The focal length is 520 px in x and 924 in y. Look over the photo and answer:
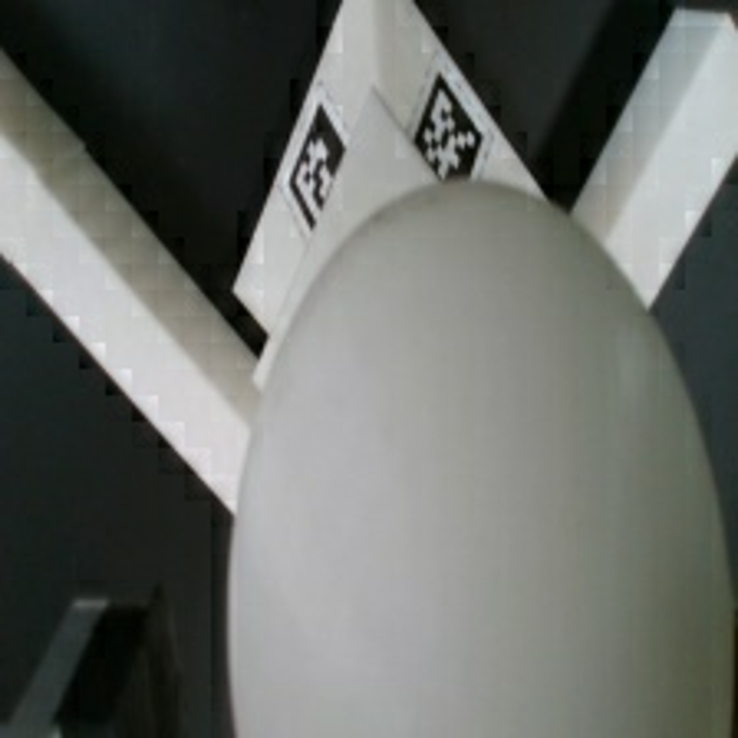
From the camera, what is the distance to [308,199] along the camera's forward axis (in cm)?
17.9

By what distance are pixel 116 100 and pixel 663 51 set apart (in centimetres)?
18.6

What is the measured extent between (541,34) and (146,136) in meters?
0.143

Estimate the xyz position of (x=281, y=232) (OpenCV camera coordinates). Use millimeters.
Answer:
(-33, -26, 185)

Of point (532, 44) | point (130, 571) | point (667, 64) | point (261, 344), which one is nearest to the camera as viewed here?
point (667, 64)

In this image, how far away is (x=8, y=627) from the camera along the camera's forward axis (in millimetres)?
237

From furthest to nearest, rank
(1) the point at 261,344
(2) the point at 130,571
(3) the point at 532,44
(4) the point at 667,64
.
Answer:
(2) the point at 130,571 → (1) the point at 261,344 → (3) the point at 532,44 → (4) the point at 667,64

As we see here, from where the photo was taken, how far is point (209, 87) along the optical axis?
0.613 ft

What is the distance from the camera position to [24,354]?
209 mm

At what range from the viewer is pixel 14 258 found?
0.170m

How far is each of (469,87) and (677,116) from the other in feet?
0.205

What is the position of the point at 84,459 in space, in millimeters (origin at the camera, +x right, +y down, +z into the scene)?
(-121, 23, 218)

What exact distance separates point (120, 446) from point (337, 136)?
12.0cm

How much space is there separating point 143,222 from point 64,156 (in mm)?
28

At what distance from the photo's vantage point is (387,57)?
16.8cm

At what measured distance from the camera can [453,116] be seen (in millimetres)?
173

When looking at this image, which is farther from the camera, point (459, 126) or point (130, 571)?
point (130, 571)

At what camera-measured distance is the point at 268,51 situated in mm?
184

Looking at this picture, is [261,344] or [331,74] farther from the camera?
[261,344]

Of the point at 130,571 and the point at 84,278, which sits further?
the point at 130,571

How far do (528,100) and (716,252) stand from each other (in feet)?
0.259

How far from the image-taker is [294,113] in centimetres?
18.8

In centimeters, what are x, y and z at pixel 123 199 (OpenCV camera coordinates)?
(-9.3, -3.4, 19.5)
